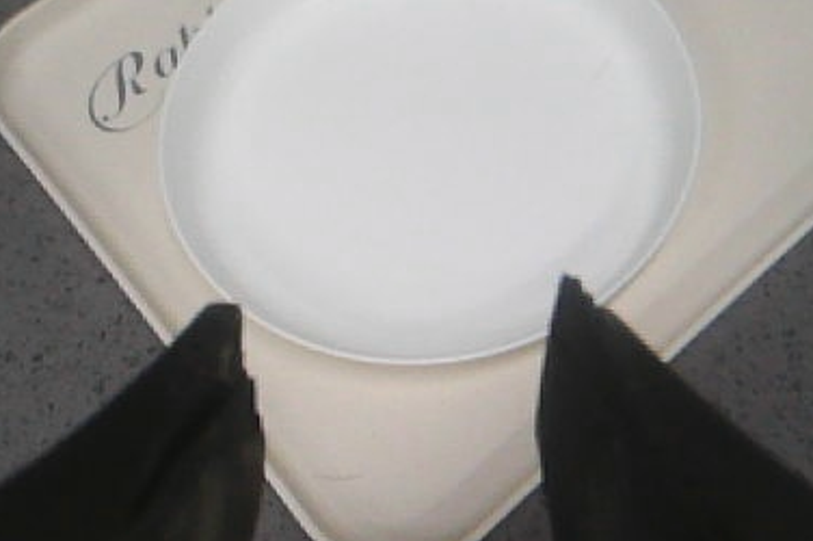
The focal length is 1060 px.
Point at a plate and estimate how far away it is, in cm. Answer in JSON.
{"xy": [433, 117], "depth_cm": 37.8}
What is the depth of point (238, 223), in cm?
36.2
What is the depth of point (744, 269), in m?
0.334
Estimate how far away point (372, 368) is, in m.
0.332
